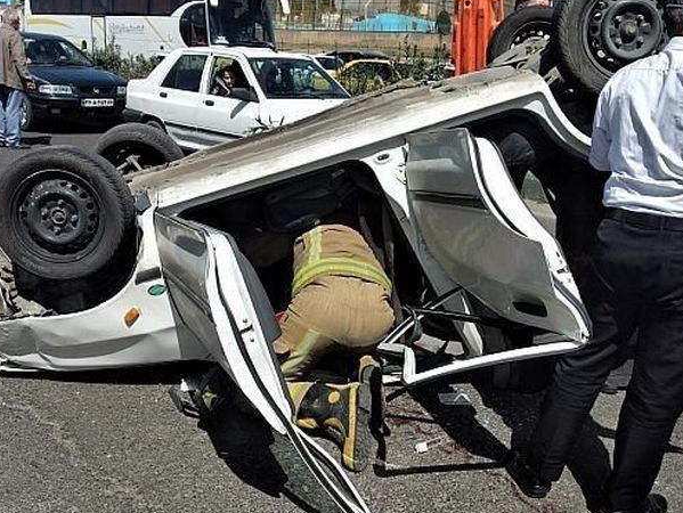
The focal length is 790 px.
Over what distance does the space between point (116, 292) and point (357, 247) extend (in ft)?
3.47

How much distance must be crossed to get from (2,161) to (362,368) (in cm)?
835

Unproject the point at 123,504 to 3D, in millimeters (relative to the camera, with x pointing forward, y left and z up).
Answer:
(2776, 754, -859)

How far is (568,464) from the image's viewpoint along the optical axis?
3141 millimetres

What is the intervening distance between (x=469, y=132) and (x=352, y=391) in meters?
1.08

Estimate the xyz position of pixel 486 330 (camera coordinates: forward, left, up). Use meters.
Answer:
(3.27, -0.60, -0.30)

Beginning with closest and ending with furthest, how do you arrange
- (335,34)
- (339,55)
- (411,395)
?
(411,395)
(339,55)
(335,34)

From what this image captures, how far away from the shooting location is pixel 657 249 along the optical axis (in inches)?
96.2

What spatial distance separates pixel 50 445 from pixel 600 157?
2347 mm

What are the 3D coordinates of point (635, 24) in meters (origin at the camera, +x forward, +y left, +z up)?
(3.35, -1.26, 0.99)

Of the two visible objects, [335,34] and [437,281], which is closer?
[437,281]

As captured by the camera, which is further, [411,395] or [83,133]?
[83,133]

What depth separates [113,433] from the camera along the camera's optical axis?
3223 mm

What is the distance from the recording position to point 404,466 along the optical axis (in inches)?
120

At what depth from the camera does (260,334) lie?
101 inches

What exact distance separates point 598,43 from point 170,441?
2.43 meters

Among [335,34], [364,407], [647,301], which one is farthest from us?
[335,34]

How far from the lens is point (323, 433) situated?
317 centimetres

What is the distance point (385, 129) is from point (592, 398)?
4.16ft

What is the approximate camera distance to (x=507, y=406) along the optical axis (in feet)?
11.7

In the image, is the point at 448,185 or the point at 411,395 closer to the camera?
the point at 448,185

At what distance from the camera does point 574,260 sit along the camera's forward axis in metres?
3.58

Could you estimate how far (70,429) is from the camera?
10.6 feet
